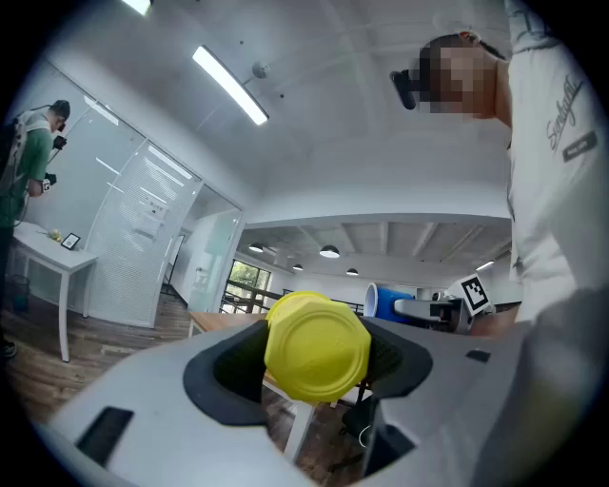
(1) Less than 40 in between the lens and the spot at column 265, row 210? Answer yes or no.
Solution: No
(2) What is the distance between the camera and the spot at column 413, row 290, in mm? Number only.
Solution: 6526
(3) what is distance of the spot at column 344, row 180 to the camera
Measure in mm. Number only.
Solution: 2068
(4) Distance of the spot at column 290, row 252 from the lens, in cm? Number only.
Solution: 720.0
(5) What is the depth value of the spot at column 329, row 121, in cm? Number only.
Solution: 199.2
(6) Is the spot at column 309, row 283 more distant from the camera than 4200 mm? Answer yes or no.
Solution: Yes
